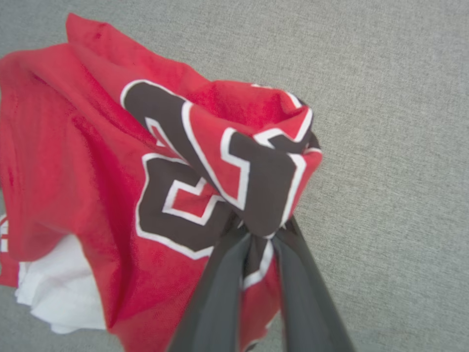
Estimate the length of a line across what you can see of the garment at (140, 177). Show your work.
True size ≈ 12.6 cm
Endpoints: (98, 290), (184, 64)
Size in the image = √((184 - 98)² + (290 - 64)²) = 242 px
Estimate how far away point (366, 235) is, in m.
0.15
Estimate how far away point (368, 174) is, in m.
0.16
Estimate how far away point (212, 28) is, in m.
0.19
